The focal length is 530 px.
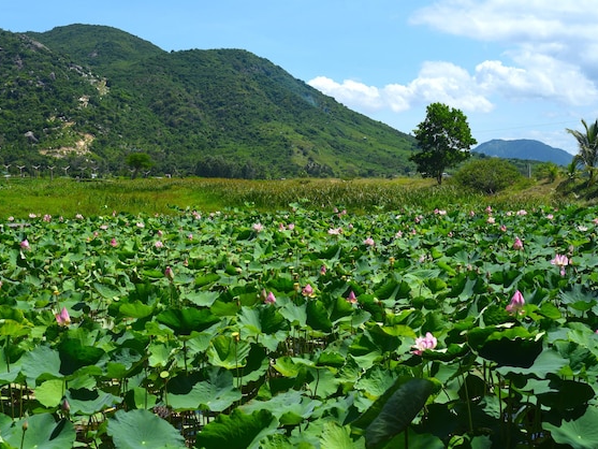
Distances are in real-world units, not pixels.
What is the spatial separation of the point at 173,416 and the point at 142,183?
1122 inches

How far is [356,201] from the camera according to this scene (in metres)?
16.9

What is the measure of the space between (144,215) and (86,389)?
9.00 meters

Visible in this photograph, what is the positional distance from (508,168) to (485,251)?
2962 cm

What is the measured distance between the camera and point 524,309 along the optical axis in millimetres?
2097

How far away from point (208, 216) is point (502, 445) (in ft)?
30.9

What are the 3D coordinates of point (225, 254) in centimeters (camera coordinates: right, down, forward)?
(-69, 28, 500)

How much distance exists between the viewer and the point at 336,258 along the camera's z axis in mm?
4505

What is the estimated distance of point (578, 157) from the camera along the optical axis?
26304mm

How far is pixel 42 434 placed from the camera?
1406 millimetres

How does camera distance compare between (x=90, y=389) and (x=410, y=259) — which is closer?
(x=90, y=389)

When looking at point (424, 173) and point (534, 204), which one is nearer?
point (534, 204)

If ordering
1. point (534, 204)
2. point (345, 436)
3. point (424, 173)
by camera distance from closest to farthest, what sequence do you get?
point (345, 436) → point (534, 204) → point (424, 173)

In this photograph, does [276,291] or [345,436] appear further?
[276,291]

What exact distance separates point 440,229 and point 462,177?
1079 inches

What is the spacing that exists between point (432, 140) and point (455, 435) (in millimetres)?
48442

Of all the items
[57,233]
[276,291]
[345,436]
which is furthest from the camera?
[57,233]

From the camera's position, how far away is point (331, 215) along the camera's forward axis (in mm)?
10191

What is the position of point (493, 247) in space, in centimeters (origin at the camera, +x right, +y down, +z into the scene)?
(188, 22, 521)

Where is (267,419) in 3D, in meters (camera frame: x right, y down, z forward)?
(-0.07, 0.45, 1.22)

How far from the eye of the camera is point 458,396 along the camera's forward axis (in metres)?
1.78

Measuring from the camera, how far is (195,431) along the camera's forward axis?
6.76 ft

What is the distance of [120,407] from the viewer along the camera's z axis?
2.25 m
